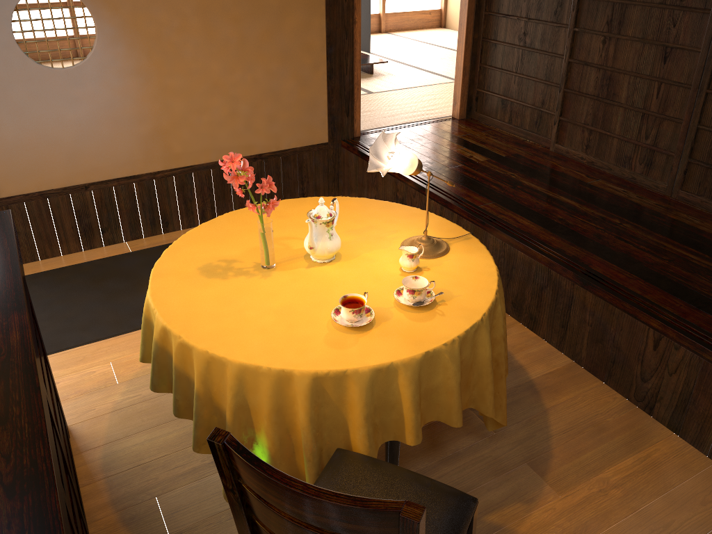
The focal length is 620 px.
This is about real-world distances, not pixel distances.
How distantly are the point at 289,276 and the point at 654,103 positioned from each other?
2539mm

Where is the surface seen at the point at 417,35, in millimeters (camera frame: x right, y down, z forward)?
(887, -3085, 8883)

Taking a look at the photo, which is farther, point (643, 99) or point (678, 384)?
point (643, 99)

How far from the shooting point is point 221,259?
2.39 m

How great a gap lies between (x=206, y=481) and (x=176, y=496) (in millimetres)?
115

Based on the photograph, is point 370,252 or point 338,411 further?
point 370,252

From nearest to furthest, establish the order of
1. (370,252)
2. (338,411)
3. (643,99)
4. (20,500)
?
1. (20,500)
2. (338,411)
3. (370,252)
4. (643,99)

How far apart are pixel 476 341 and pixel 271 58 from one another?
106 inches

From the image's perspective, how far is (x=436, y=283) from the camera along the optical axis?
2.23 meters

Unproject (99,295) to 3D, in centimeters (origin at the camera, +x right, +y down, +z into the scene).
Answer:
(-144, 26, 346)

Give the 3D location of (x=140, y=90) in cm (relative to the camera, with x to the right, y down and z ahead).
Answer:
(-130, -95, 371)

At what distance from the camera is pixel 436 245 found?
8.03 feet

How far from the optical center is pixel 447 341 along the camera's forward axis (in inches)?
75.5

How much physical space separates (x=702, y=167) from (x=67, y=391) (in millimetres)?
3439

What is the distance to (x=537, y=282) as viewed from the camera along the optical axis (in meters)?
3.04

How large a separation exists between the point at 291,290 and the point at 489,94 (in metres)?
3.21

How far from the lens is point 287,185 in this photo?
14.7ft

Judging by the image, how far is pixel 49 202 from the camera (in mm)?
3705

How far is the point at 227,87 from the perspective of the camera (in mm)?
3964

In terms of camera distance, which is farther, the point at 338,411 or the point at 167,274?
the point at 167,274

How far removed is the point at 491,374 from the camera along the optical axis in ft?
6.92

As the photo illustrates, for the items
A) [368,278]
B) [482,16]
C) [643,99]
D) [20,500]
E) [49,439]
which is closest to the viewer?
[20,500]

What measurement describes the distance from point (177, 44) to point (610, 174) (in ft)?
9.20
